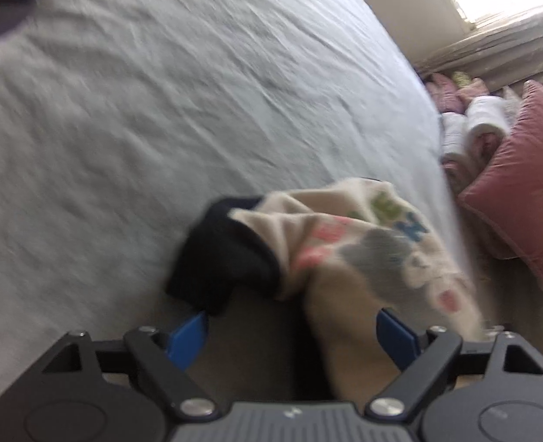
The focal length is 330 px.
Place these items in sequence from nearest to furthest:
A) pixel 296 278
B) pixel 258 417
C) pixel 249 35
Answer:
pixel 258 417 < pixel 296 278 < pixel 249 35

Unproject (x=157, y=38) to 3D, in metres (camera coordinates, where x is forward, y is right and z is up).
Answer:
(0.212, -0.090, 0.140)

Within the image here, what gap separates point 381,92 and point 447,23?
1.890 meters

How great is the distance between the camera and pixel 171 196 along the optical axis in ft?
0.602

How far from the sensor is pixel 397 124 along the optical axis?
0.651 metres

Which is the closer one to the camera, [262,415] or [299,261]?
[262,415]

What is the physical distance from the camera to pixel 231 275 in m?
0.148

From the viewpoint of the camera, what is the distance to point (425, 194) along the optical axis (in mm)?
623

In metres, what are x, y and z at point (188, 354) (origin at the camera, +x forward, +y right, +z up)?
(0.108, -0.031, -0.048)

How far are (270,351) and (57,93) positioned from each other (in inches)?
7.99

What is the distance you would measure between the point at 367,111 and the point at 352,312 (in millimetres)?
450

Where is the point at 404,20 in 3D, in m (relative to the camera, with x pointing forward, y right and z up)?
(1.873, 0.918, 1.454)

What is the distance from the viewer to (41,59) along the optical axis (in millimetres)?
138

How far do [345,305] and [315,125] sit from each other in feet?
0.802

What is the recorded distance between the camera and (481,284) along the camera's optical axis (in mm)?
823

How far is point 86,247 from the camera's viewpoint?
13.6 cm

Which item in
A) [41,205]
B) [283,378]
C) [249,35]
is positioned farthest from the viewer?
[249,35]

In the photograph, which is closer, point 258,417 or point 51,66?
point 258,417

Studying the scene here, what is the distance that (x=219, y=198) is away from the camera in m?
0.206

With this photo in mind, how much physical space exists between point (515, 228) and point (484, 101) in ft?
2.046

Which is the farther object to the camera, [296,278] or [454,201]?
[454,201]

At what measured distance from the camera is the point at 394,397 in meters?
0.063

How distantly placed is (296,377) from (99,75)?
0.756 ft
